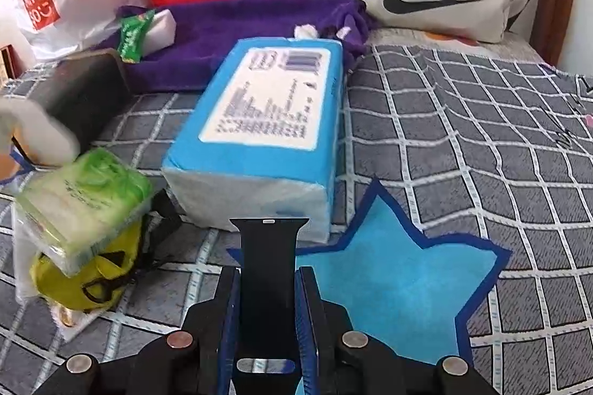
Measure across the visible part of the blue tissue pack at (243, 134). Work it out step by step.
Physical span ≈ 8.9 cm
Edges: (182, 129), (336, 142)
Span in pixels = √((336 − 182)² + (142 − 129)²) = 155 px
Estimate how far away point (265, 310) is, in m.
0.111
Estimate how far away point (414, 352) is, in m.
0.138
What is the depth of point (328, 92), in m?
0.197
